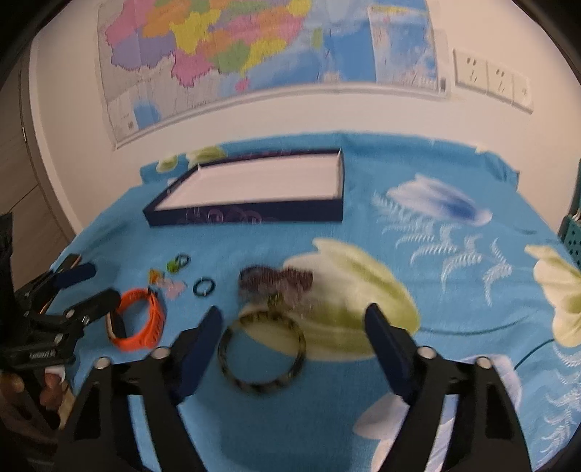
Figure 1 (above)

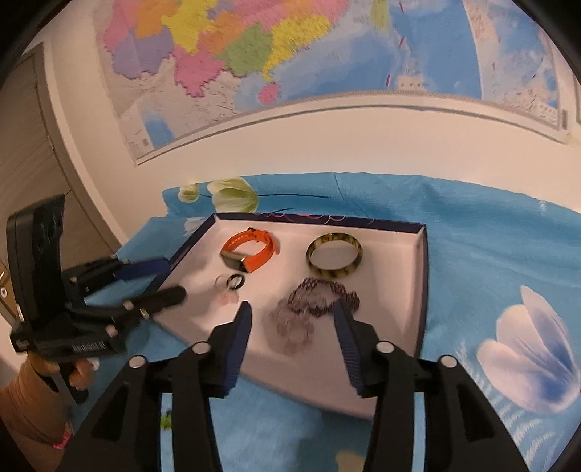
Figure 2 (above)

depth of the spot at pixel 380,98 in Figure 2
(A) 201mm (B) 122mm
A
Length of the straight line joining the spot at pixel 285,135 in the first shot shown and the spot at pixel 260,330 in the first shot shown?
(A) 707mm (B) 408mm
B
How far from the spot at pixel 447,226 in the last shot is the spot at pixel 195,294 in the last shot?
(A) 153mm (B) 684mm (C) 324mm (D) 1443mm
C
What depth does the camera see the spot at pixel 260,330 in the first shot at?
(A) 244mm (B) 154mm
B
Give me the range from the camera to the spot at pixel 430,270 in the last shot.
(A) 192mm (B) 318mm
A
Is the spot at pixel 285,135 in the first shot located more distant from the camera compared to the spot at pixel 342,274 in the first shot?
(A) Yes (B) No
A
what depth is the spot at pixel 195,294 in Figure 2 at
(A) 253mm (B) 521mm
A
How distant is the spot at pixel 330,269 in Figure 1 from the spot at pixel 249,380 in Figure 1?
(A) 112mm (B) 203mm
A
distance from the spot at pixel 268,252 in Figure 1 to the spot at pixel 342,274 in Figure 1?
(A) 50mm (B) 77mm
B
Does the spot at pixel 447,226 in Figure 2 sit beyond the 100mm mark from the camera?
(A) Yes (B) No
A
